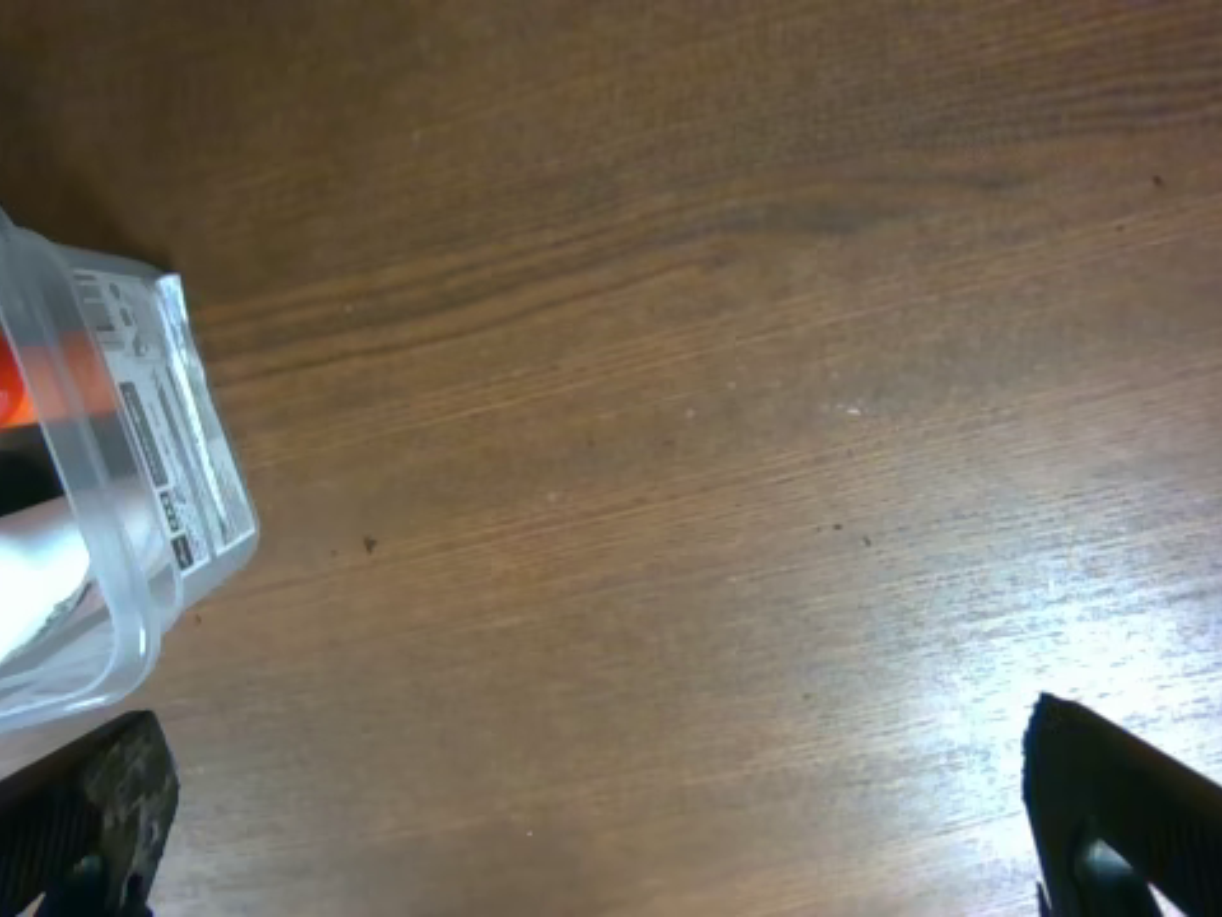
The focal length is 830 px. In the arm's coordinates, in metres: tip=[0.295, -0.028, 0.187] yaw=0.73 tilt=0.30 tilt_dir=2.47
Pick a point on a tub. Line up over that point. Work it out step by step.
Tub: at (143, 434)
Spot straight below the gripper: (597, 479)
Offset right in the picture ≈ -0.128 m
Offset up in the picture ≈ 0.021 m
Picture right, in the arm's axes = (cos(yaw), sin(yaw)) = (cos(0.73), sin(0.73)) = (0.745, 0.667)
Picture up, in the arm's axes = (-sin(yaw), cos(yaw)) = (-0.667, 0.745)
Move = offset right × picture right + offset up × picture up = -0.128 × (0.745, 0.667) + 0.021 × (-0.667, 0.745) = (-0.109, -0.070) m
New position = tip + move = (0.295, -0.028) + (-0.109, -0.070) = (0.186, -0.098) m
Length of the move = √((-0.109)² + (-0.070)²) = 0.130 m
Lined up already (within 0.02 m)? 0.130 ≥ 0.02, so no
